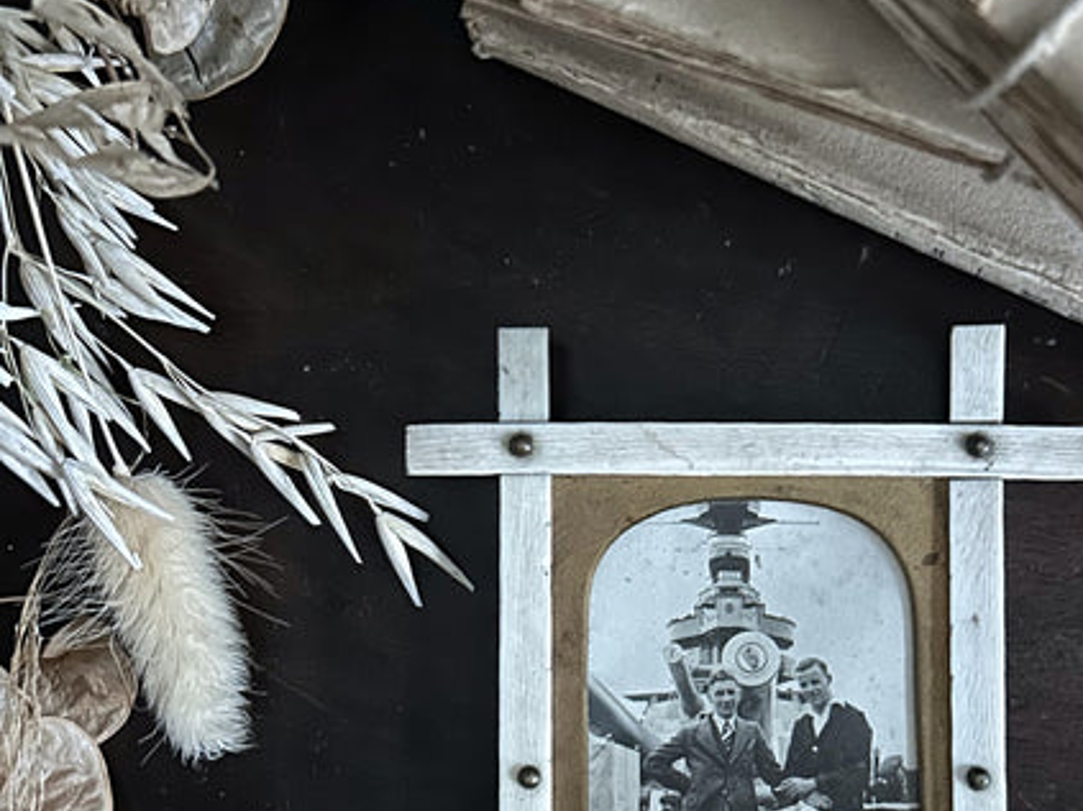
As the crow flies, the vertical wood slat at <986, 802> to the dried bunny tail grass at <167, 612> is 0.134 m.
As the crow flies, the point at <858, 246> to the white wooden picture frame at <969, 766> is 0.085 m.
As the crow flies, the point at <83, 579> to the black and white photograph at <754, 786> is 0.115 m.
